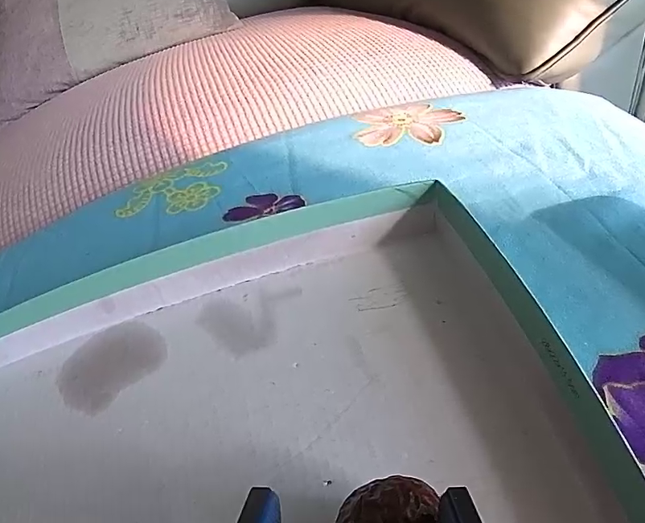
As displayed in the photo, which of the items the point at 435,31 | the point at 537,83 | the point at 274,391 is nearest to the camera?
the point at 274,391

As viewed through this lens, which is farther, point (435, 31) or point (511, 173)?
point (435, 31)

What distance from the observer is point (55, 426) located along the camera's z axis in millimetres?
196

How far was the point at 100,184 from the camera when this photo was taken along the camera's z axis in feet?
1.306

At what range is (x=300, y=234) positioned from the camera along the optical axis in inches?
9.34

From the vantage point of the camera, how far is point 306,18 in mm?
642

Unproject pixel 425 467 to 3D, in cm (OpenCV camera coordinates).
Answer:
(3.6, 7.1, 15.7)

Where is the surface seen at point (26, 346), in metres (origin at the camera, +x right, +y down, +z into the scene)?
(-0.161, 0.037, 0.232)

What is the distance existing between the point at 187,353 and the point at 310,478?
0.285ft

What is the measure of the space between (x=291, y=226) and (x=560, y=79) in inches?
15.25

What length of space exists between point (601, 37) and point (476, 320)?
421 mm

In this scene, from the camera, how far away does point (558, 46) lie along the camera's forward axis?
43.0 centimetres

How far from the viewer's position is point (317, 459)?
0.166m

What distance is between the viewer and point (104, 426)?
7.56 inches

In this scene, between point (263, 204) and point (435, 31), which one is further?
point (435, 31)

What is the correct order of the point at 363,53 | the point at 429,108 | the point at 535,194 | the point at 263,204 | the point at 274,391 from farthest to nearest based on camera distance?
the point at 363,53 > the point at 429,108 > the point at 263,204 > the point at 535,194 > the point at 274,391

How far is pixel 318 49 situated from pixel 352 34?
0.058 m

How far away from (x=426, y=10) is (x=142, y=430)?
1.865 ft

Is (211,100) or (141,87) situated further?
(141,87)

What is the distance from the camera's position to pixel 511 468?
0.150 m

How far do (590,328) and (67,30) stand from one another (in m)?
0.749

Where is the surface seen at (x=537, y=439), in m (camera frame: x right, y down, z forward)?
(0.078, 0.061, 0.156)

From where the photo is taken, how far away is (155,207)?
32.0 centimetres
